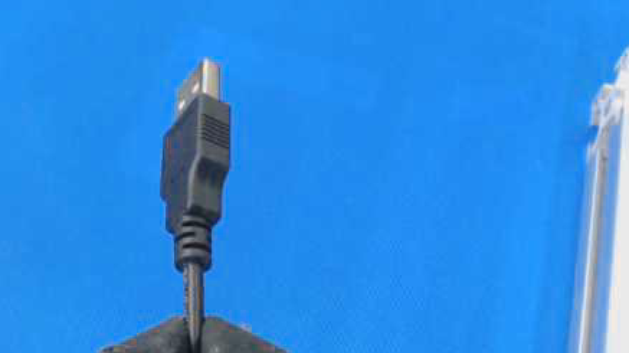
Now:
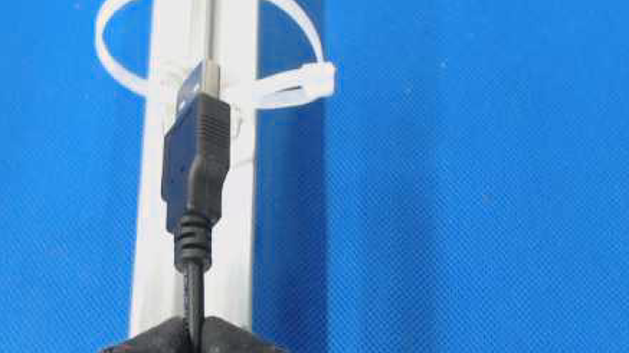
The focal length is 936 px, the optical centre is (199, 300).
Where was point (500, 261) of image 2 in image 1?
out of view
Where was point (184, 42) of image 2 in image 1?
out of view
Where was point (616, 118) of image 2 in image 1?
out of view
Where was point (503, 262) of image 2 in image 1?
out of view
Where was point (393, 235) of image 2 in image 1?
out of view
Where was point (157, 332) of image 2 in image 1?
on the gripper
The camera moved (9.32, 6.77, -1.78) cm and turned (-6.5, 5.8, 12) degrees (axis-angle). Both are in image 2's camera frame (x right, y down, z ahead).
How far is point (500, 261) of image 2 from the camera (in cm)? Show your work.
Same point in image 1: out of view, so can't triangulate
Estimated depth ~ 26.5 cm
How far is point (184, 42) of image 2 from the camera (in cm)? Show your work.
Same point in image 1: out of view, so can't triangulate
Estimated depth ~ 26.4 cm
